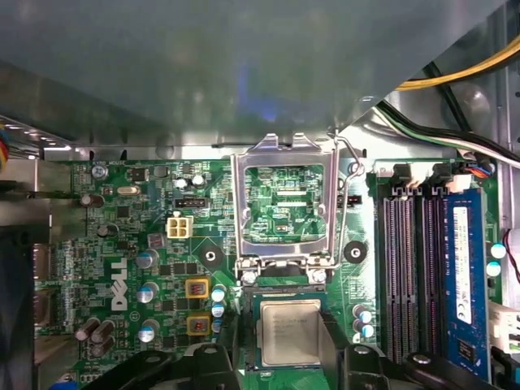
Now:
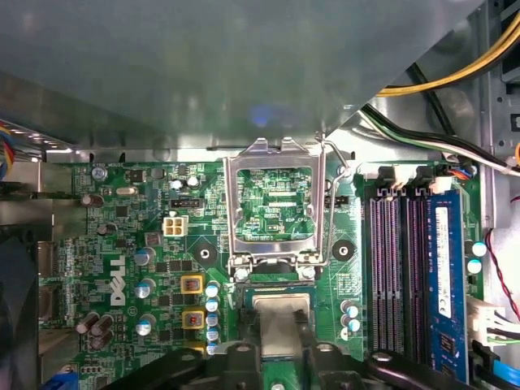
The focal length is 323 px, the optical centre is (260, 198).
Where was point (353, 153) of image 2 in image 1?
[364, 150]
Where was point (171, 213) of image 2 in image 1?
[175, 213]
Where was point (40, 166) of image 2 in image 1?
[37, 164]
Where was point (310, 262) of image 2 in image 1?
[321, 264]
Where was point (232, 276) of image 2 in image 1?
[239, 280]
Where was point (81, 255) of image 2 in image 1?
[81, 258]
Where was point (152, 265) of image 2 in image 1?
[155, 268]
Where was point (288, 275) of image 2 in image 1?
[297, 279]
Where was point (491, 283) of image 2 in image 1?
[510, 287]
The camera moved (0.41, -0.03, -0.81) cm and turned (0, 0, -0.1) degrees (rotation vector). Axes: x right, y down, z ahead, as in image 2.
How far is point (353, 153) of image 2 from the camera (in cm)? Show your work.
In image 1: (364, 150)
Lens distortion: small
Corrected for the turn = (364, 150) rotated by (0, 0, 0.1) degrees = (364, 150)
Disparity in x = 364 - 353 = 11 px
Pixels from centre = 364 - 260 = 104 px
Depth = (focal length * move right - pixels from centre * move ahead) / disparity = (323 * 0.41 - 104 * (-0.81)) / 11 = (132.43 - (-84.24)) / 11 = 216.67 / 11 = 19.7 cm
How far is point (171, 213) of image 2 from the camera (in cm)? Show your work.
In image 1: (175, 213)
Lens distortion: small
Corrected for the turn = (175, 213) rotated by (0, 0, 0.1) degrees = (175, 213)
Disparity in x = 175 - 171 = 4 px, too small to triangulate
Depth by eye ≈ 16.9 cm
